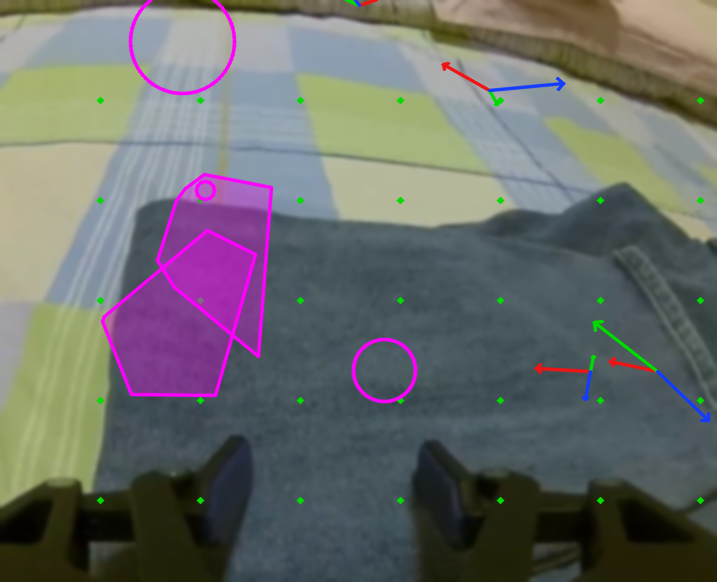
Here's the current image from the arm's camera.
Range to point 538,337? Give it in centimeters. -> 23.4 centimetres
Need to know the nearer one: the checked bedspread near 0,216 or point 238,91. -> the checked bedspread near 0,216
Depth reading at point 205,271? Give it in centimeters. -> 21.6 centimetres
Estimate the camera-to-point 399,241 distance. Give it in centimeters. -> 26.0 centimetres
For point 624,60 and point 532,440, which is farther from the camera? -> point 624,60
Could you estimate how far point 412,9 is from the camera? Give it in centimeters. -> 68.8 centimetres
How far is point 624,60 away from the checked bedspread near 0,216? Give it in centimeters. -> 92.2 centimetres
